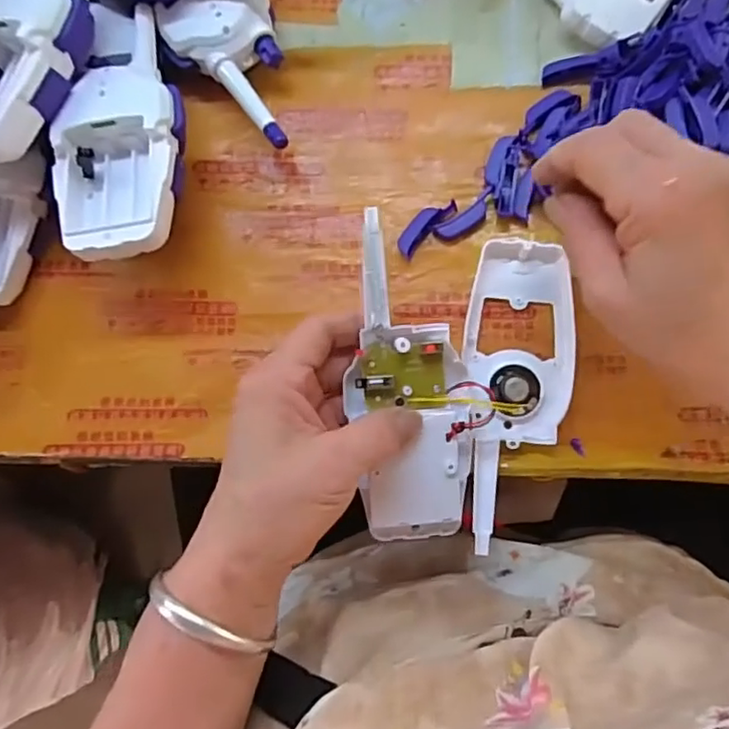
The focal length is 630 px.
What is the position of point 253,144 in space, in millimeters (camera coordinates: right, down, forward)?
(-67, -135, 392)

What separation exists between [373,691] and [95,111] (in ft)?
1.029

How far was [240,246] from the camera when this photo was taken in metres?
0.381

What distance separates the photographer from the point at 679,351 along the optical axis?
0.244m

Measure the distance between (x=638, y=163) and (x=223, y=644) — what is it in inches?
10.23

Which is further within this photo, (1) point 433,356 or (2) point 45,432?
(2) point 45,432

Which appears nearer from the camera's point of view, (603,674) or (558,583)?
(603,674)

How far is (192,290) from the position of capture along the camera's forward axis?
381 millimetres

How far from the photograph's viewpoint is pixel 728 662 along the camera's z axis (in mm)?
255

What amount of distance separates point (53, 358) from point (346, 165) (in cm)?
20.7

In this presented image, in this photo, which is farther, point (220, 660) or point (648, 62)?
point (648, 62)

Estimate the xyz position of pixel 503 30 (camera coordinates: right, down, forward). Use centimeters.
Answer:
(8.6, -20.7, 38.5)

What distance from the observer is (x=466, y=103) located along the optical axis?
1.251 ft

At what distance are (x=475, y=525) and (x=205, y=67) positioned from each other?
303 mm

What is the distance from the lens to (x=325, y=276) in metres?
0.373

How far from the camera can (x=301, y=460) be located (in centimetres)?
26.7

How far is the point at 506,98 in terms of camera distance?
37.8 cm

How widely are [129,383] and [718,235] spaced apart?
30.9 cm

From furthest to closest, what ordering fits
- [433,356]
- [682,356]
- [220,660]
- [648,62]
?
[648,62]
[433,356]
[220,660]
[682,356]

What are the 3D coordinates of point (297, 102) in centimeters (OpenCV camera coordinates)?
(-4.0, -16.0, 38.8)

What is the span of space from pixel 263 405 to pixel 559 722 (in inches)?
6.73

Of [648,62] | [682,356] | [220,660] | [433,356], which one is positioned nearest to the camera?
[682,356]

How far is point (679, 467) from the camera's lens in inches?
12.66
